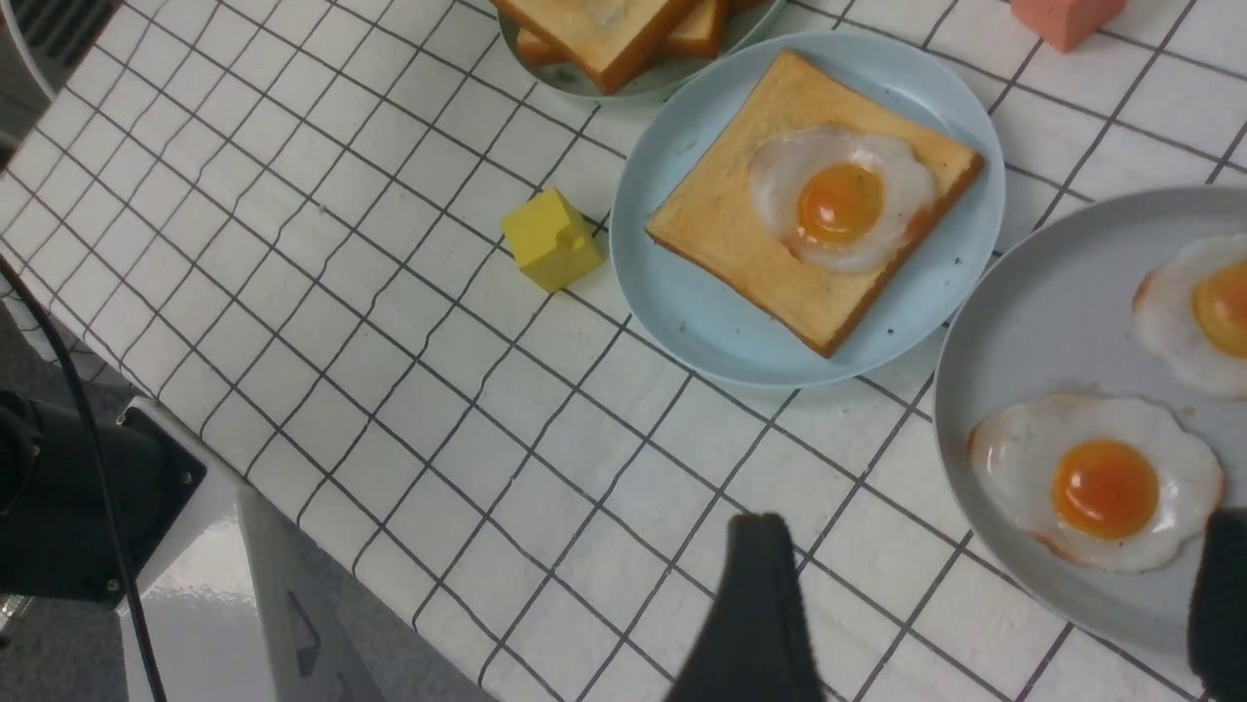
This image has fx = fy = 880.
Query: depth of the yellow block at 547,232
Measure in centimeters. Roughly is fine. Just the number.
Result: 45
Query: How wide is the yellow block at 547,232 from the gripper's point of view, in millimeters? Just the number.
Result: 43
